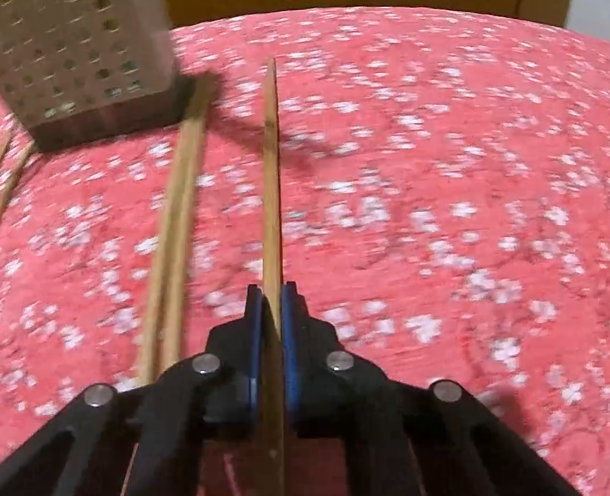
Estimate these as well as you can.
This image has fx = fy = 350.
**Is the spot at column 339, row 445 nearer to the camera than the spot at column 145, row 333, or the other way round? Return JSON.**
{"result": "spot at column 339, row 445"}

**Is the spot at column 34, row 246 further away from the camera than the perforated holder at pixel column 63, row 27? Return JSON.**
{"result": true}

**am i right that the spot at column 328, row 161 is further from camera than the spot at column 469, row 233
Return JSON.**
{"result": true}

**Give the depth of the spot at column 239, row 40 relative to the camera. [mm] Return JSON.**
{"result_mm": 247}

**Range to the spot at column 29, row 388? [mm] Return JSON.**
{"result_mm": 111}

**For the log: distance between the perforated holder at pixel column 63, row 27 and the spot at column 239, row 40? [mm] Return JSON.**
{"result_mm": 155}

